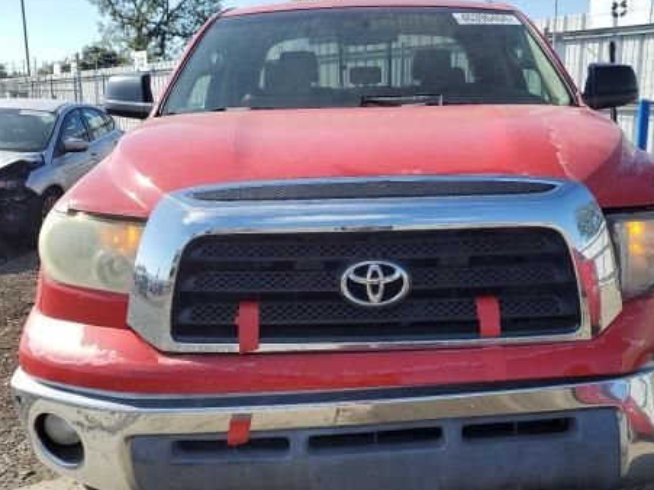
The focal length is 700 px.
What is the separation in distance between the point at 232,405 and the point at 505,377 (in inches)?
28.6

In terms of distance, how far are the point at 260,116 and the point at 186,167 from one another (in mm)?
718

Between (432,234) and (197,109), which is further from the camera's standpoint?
(197,109)

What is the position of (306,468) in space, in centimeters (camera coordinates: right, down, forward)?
(-5, 59, 182)

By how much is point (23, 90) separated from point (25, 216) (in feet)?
72.9

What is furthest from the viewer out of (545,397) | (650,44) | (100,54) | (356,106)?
(100,54)

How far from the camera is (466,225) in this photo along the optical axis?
6.11ft

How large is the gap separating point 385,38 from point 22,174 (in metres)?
5.40

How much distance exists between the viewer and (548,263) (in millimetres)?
1936

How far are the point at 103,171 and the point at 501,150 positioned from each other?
1.27 meters

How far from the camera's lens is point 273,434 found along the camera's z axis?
6.01 feet

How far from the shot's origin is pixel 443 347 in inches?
74.4

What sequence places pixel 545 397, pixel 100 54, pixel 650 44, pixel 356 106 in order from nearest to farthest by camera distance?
pixel 545 397, pixel 356 106, pixel 650 44, pixel 100 54

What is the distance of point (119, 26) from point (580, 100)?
5282cm

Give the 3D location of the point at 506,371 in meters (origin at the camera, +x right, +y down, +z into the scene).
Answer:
(0.48, 0.34, 1.85)

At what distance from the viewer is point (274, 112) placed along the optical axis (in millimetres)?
2889

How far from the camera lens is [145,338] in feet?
6.44

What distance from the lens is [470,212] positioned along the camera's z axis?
1.87 meters

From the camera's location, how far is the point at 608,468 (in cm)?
182

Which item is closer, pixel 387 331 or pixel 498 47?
pixel 387 331

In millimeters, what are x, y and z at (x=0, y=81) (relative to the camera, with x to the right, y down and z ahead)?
(-12622, -6298, 28335)

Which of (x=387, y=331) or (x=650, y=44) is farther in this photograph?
(x=650, y=44)

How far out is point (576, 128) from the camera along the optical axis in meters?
2.42
